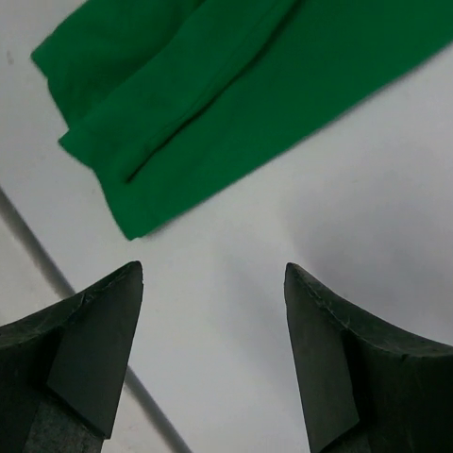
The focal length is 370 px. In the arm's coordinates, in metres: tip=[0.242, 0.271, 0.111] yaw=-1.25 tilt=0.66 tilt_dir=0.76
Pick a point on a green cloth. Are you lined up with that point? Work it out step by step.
Green cloth: at (178, 94)
Spot straight below the gripper: (268, 210)
Gap right in the picture ≈ -0.055 m
Gap up in the picture ≈ 0.071 m
Picture right, in the arm's axes = (cos(yaw), sin(yaw)) = (cos(-1.25), sin(-1.25)) = (0.315, -0.949)
Picture up, in the arm's axes = (-sin(yaw), cos(yaw)) = (0.949, 0.315)
Move = gap right × picture right + gap up × picture up = -0.055 × (0.315, -0.949) + 0.071 × (0.949, 0.315) = (0.050, 0.075) m
Target = tip + move = (0.242, 0.271) + (0.050, 0.075) = (0.292, 0.346) m
Length of the move = √(0.050² + 0.075²) = 0.090 m
Lined up (within 0.02 m)? 0.090 ≥ 0.02, so no
